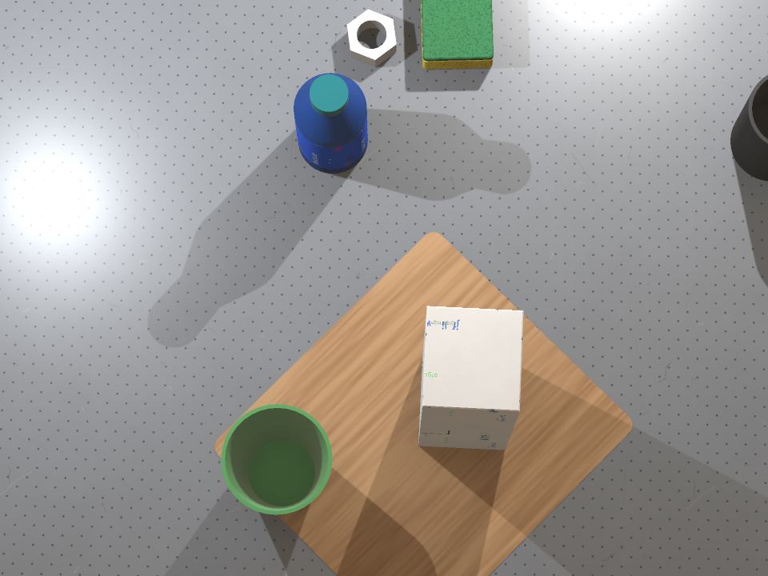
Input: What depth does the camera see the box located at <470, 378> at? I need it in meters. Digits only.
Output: 1.61
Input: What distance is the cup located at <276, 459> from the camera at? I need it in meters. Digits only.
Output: 1.80
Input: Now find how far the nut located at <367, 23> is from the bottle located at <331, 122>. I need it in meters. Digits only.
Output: 0.15
